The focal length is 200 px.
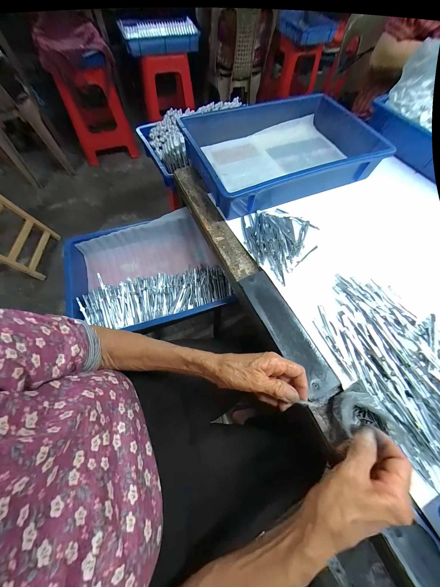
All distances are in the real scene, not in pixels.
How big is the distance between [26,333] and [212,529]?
0.387 m

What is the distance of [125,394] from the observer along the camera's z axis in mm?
278

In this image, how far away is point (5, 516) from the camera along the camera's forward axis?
142 mm

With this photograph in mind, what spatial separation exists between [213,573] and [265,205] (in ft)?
1.823

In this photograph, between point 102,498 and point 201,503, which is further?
point 201,503

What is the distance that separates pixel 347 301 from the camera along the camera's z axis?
1.173ft

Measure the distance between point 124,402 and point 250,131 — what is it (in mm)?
737

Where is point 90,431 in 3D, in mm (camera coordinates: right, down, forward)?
(-137, 145, 214)

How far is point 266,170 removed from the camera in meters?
0.513

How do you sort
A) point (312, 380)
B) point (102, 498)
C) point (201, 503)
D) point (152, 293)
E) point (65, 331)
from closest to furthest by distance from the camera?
point (102, 498)
point (65, 331)
point (312, 380)
point (201, 503)
point (152, 293)

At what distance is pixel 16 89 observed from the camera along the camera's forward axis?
64.11 inches

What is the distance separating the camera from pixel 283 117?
0.620m

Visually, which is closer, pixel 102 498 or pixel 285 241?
pixel 102 498

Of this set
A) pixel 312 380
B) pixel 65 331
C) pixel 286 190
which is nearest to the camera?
pixel 65 331

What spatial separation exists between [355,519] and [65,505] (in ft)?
0.830

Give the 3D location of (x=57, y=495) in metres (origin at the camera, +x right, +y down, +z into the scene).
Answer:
(-0.142, 0.177, 0.178)

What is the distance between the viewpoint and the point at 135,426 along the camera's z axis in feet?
0.864

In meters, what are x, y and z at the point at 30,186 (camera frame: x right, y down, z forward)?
(-1.676, -0.948, 1.799)

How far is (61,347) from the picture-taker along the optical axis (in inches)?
9.39

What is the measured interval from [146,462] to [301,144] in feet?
2.623

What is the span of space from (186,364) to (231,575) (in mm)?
207

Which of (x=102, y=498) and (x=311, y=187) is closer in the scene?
(x=102, y=498)

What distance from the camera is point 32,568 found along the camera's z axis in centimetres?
14.7
